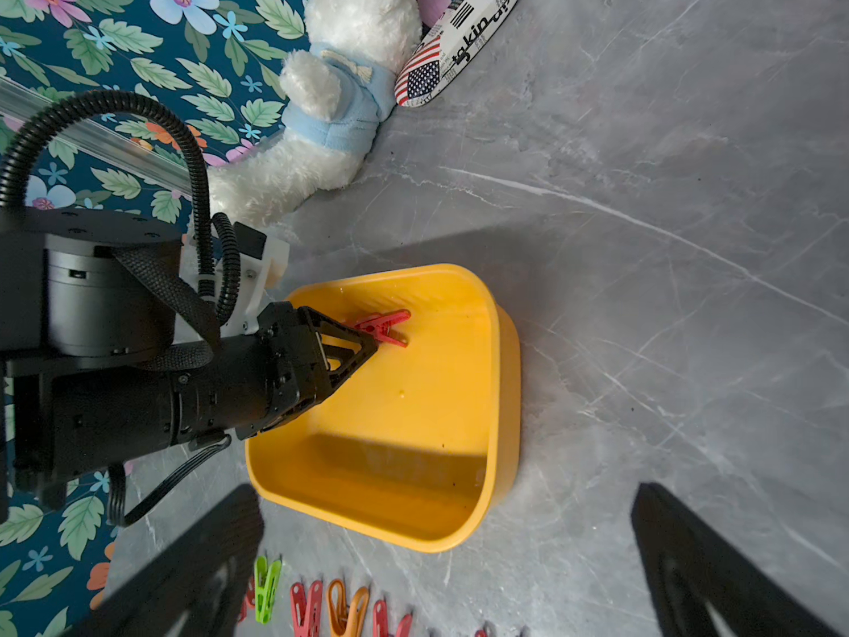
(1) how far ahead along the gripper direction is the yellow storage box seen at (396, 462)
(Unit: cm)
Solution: Approx. 15.9 centimetres.
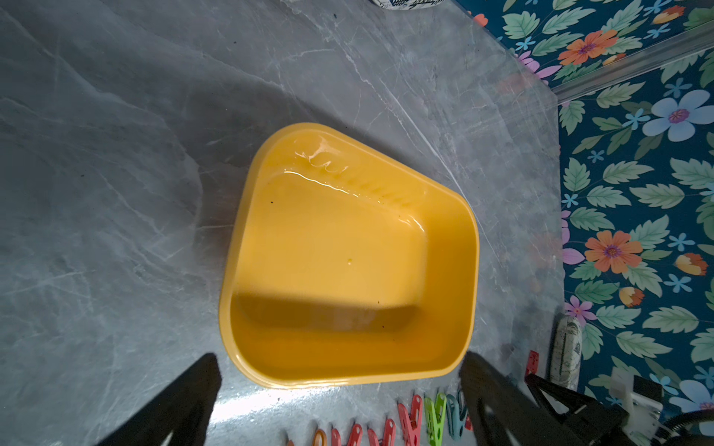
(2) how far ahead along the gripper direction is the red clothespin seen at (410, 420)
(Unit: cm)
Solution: Approx. 9.7 centimetres.
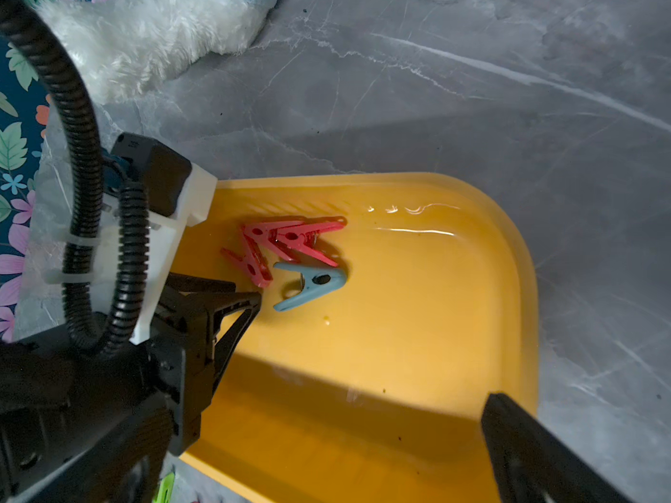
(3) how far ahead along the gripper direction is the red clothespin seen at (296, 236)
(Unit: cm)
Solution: Approx. 14.2 centimetres.
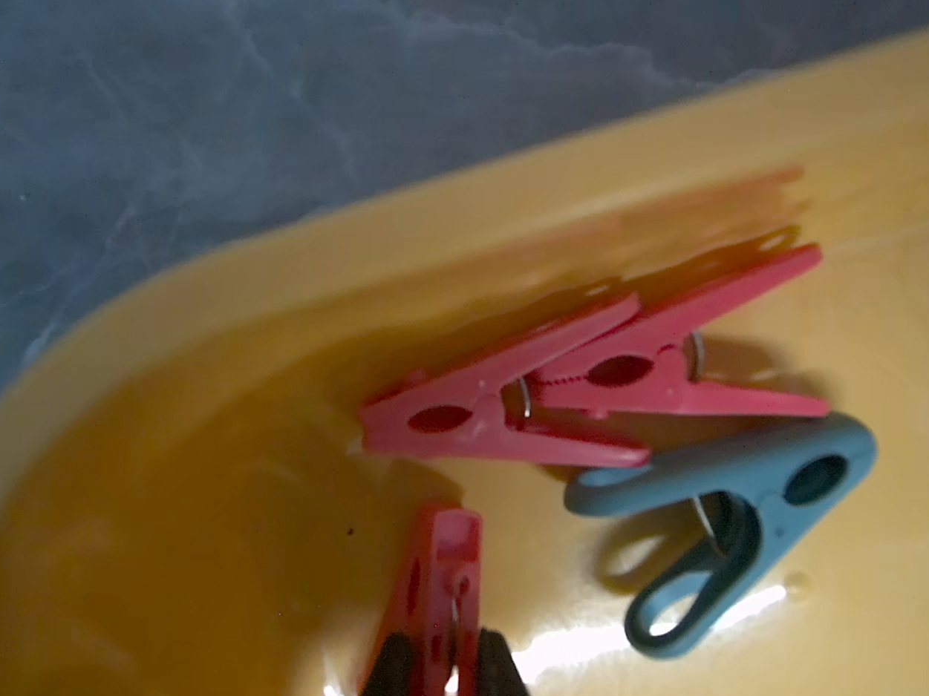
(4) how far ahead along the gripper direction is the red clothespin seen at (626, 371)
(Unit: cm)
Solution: Approx. 2.6 centimetres.
